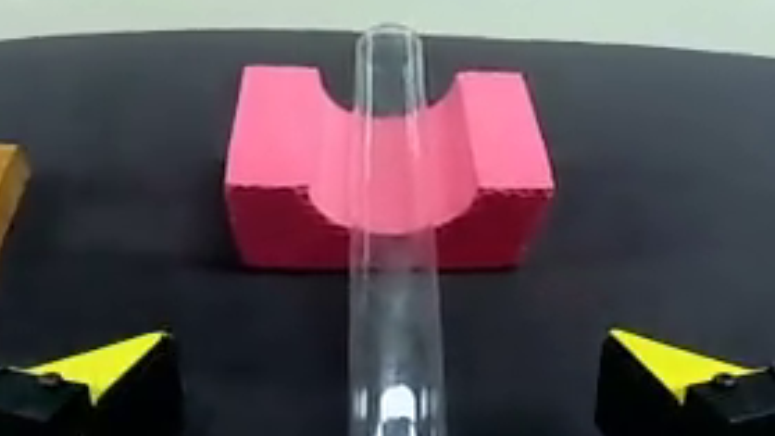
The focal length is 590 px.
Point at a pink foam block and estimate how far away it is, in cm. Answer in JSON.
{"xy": [481, 184], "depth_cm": 13.9}
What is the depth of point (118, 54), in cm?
21.6
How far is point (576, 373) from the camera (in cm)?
14.3
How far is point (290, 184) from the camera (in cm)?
13.3
